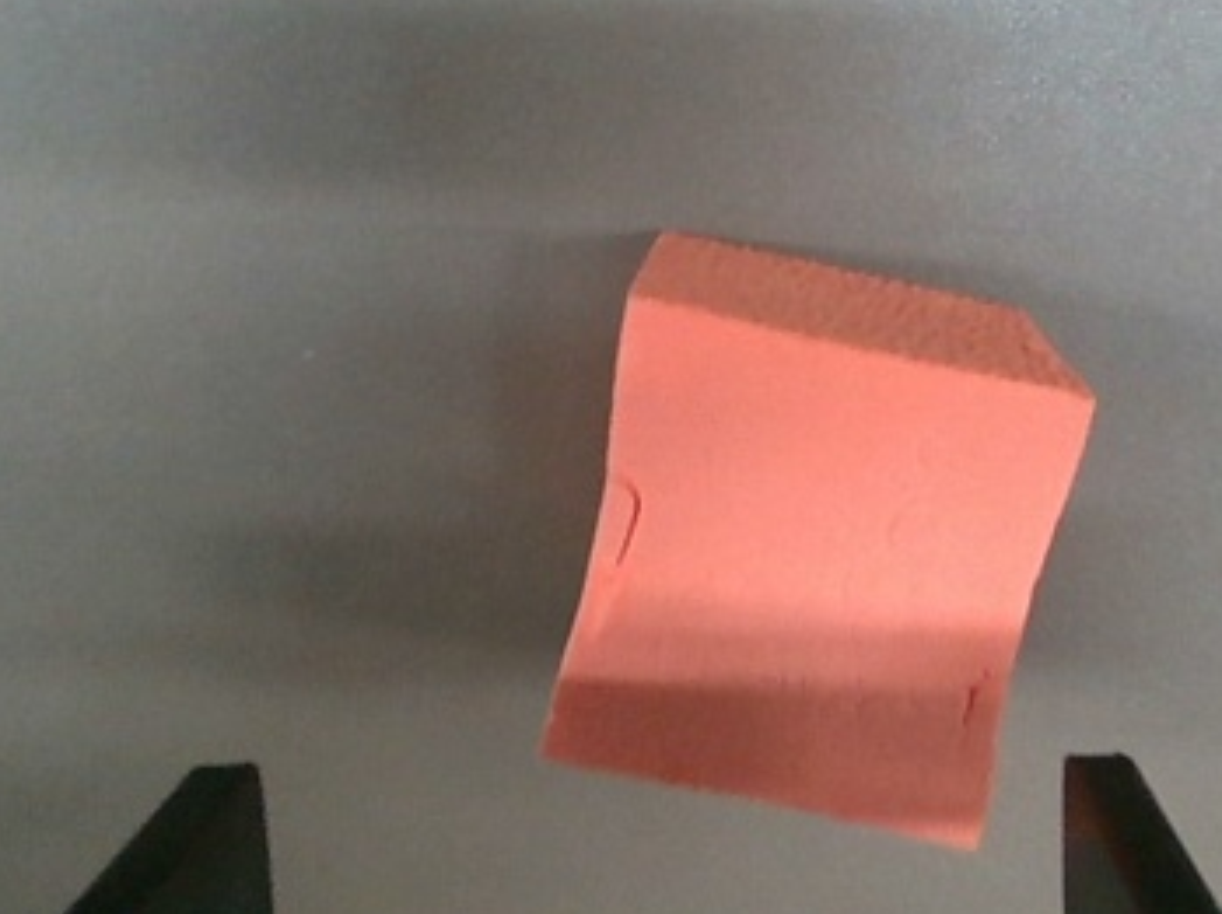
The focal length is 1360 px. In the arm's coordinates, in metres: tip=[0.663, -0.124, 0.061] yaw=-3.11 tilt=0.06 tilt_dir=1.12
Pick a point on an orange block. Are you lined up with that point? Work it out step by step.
Orange block: pixel (821, 541)
Going straight down, the gripper lands at: (683, 696)
Error right in the picture ≈ 0.019 m
Error up in the picture ≈ 0.022 m
Picture right, in the arm's axes = (cos(yaw), sin(yaw)) = (cos(-3.11), sin(-3.11)) = (-1.000, -0.032)
Picture up, in the arm's axes = (-sin(yaw), cos(yaw)) = (0.032, -1.000)
Move = error right × picture right + error up × picture up = 0.019 × (-1.000, -0.032) + 0.022 × (0.032, -1.000) = (-0.018, -0.023) m
Target = tip + move = (0.663, -0.124) + (-0.018, -0.023) = (0.645, -0.147) m
Length of the move = √((-0.018)² + (-0.023)²) = 0.029 m
Lined up (within 0.02 m)? 0.029 ≥ 0.02, so no
